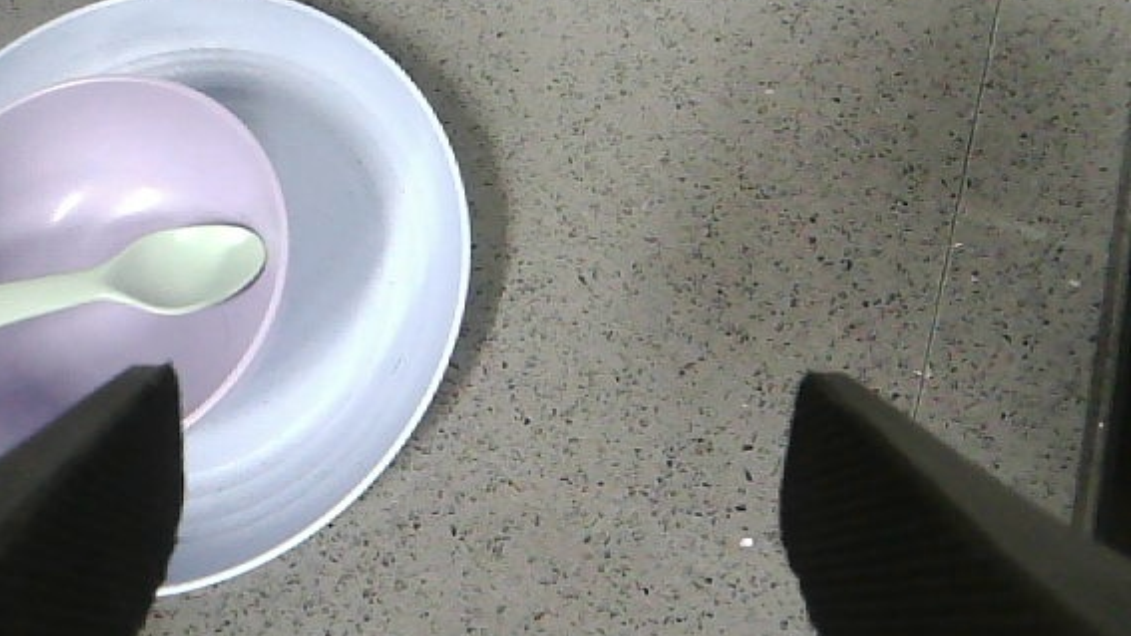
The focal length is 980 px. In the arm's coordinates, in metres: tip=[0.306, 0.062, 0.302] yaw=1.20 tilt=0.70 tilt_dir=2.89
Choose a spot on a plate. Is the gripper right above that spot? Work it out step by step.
Plate: at (340, 383)
Spot straight below the gripper: (543, 495)
Offset right in the image ≈ -0.072 m
Offset up in the image ≈ 0.037 m
Image right, in the arm's axes = (cos(yaw), sin(yaw)) = (cos(1.20), sin(1.20)) = (0.362, 0.932)
Image up, in the arm's axes = (-sin(yaw), cos(yaw)) = (-0.932, 0.362)
Move = offset right * image right + offset up * image up = -0.072 * (0.362, 0.932) + 0.037 * (-0.932, 0.362) = (-0.061, -0.054) m
Goal = tip + move = (0.306, 0.062) + (-0.061, -0.054) = (0.245, 0.008) m
Length of the move = sqrt((-0.061)^2 + (-0.054)^2) = 0.081 m
Lined up (within 0.02 m)? 0.081 >= 0.02, so no
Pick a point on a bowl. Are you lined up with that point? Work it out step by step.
Bowl: at (96, 164)
Spot straight below the gripper: (543, 495)
Offset right in the image ≈ -0.173 m
Offset up in the image ≈ 0.120 m
Image right, in the arm's axes = (cos(yaw), sin(yaw)) = (cos(1.20), sin(1.20)) = (0.362, 0.932)
Image up, in the arm's axes = (-sin(yaw), cos(yaw)) = (-0.932, 0.362)
Move = offset right * image right + offset up * image up = -0.173 * (0.362, 0.932) + 0.120 * (-0.932, 0.362) = (-0.174, -0.118) m
Goal = tip + move = (0.306, 0.062) + (-0.174, -0.118) = (0.132, -0.056) m
Length of the move = sqrt((-0.174)^2 + (-0.118)^2) = 0.210 m
Lined up (within 0.02 m)? 0.210 >= 0.02, so no
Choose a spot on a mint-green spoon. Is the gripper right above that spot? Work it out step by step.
Mint-green spoon: at (180, 270)
Spot straight below the gripper: (543, 495)
Offset right in the image ≈ -0.133 m
Offset up in the image ≈ 0.078 m
Image right, in the arm's axes = (cos(yaw), sin(yaw)) = (cos(1.20), sin(1.20)) = (0.362, 0.932)
Image up, in the arm's axes = (-sin(yaw), cos(yaw)) = (-0.932, 0.362)
Move = offset right * image right + offset up * image up = -0.133 * (0.362, 0.932) + 0.078 * (-0.932, 0.362) = (-0.121, -0.096) m
Goal = tip + move = (0.306, 0.062) + (-0.121, -0.096) = (0.185, -0.034) m
Length of the move = sqrt((-0.121)^2 + (-0.096)^2) = 0.154 m
Lined up (within 0.02 m)? 0.154 >= 0.02, so no
